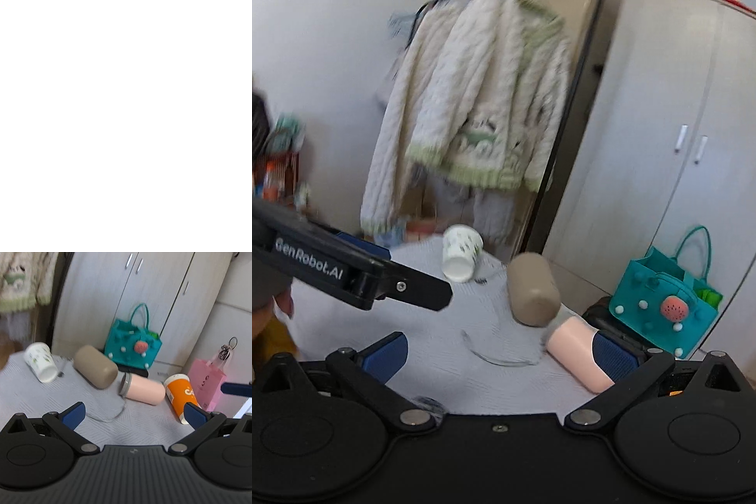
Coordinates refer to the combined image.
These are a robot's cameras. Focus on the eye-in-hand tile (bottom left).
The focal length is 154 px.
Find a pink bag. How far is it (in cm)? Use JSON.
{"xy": [207, 382], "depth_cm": 90.9}
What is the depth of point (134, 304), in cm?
89.7
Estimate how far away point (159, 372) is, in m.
1.251
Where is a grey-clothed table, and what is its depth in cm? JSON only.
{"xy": [28, 397], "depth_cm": 26.1}
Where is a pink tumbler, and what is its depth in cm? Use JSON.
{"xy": [142, 391], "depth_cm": 37.4}
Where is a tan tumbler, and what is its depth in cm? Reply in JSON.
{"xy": [96, 367], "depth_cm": 35.6}
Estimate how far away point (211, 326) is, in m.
1.075
